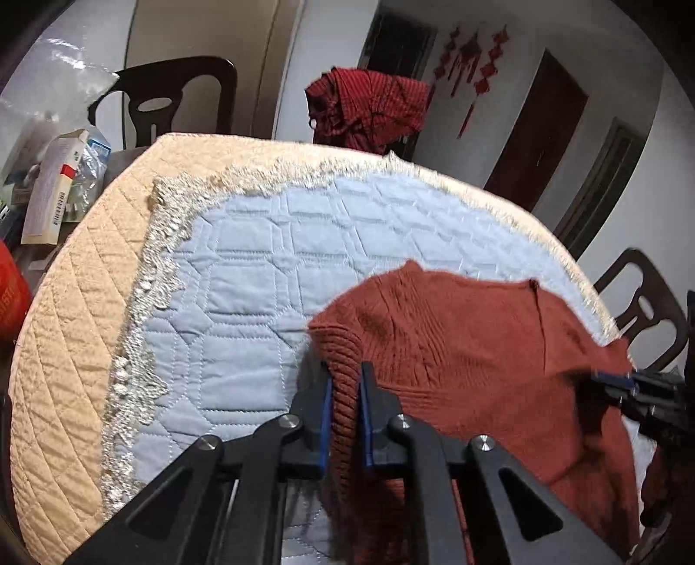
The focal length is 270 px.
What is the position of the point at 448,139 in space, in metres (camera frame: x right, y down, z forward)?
(1.079, -1.649, 2.248)

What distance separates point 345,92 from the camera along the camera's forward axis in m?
0.752

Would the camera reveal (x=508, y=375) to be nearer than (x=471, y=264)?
Yes

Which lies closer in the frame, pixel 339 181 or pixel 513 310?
pixel 513 310

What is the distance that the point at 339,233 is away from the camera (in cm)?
23.9

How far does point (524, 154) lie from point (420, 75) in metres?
1.612

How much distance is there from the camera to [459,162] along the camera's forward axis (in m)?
2.189

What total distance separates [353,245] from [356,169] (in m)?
0.191

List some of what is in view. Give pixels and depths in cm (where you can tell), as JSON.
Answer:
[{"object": "dark red garment", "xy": [369, 109], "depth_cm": 80.4}, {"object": "round worktop", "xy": [78, 330]}, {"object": "pale blue quilted mat", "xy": [243, 278], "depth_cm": 17.5}, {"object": "dark chair", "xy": [170, 100], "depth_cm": 38.5}]

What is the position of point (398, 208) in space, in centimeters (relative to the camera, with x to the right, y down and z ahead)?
(6.7, -11.0, 30.7)

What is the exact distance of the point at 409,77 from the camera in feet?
7.805

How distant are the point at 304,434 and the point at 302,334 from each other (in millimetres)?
88

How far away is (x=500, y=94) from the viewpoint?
5.033 ft

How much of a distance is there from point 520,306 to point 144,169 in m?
0.493

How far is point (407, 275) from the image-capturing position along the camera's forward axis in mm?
202

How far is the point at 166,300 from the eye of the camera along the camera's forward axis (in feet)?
0.472

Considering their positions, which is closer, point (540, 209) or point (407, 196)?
point (407, 196)

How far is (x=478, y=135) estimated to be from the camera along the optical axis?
1903mm
